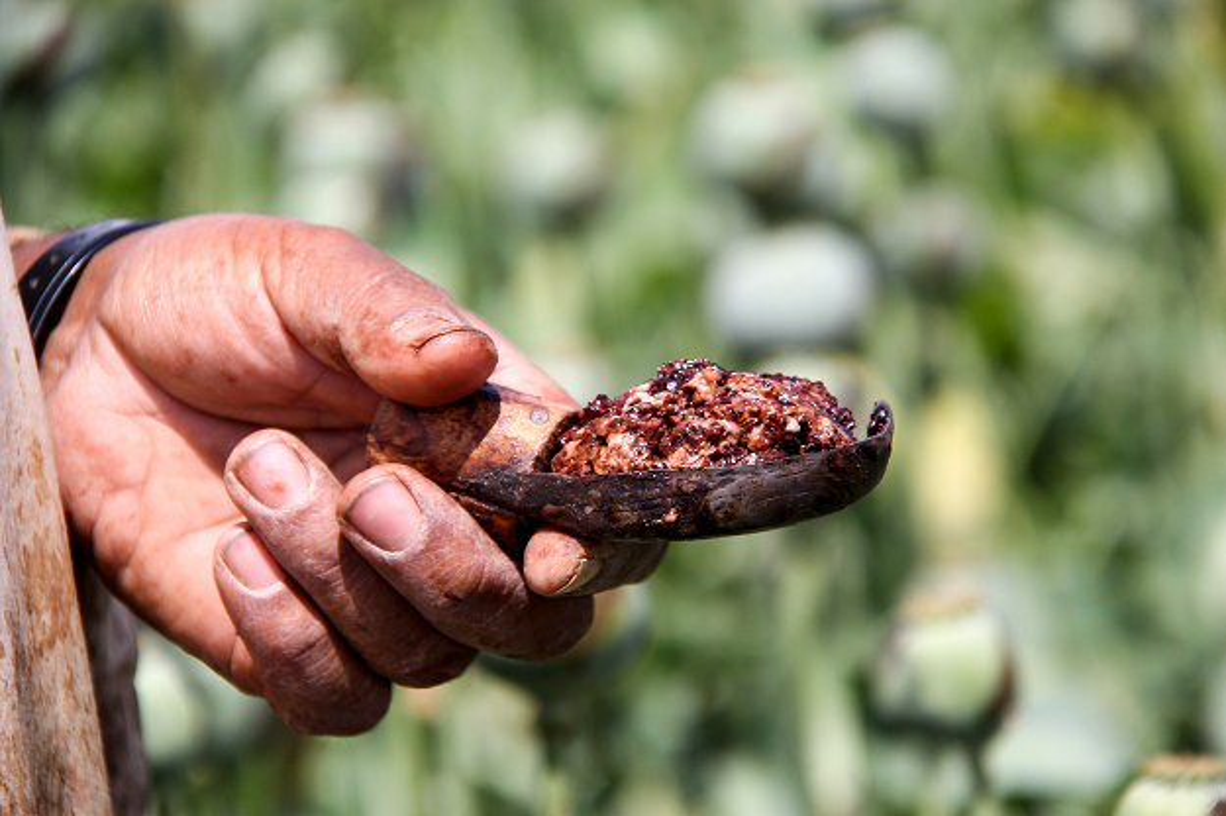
### Let me know the depth of the black beaded bracelet. Report lengths in centimeters.
48.9

### Let me know the depth of point (342, 322). Report lengths in centimeters.
43.6

### Let me know the depth of point (383, 662). Report lengths in centimeters.
45.4

